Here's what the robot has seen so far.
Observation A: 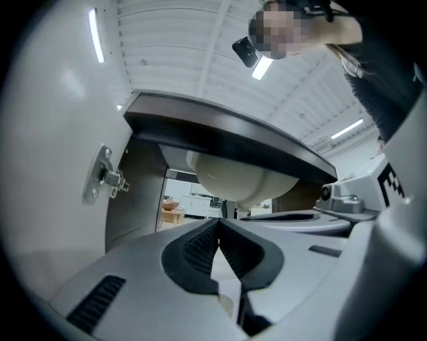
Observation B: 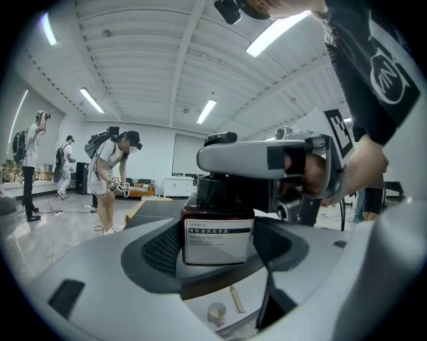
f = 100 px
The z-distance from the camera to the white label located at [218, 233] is 78 mm.
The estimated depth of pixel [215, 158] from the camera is 98 mm.
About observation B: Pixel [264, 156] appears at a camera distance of 92 mm.
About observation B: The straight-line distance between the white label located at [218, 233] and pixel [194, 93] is 2872 mm.
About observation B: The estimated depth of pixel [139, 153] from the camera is 3165 mm.
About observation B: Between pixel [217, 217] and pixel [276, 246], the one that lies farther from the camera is pixel [217, 217].
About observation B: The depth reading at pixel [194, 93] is 2111 mm.
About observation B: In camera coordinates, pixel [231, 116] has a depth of 3131 mm.
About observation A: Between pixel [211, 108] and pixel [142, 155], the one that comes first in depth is pixel [211, 108].
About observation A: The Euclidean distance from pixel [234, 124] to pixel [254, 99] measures 2602 mm.
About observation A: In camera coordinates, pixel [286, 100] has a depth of 1797 mm.
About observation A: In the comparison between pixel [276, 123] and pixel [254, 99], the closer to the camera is pixel [254, 99].
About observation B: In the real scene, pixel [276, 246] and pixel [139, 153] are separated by 4227 mm, point to point.
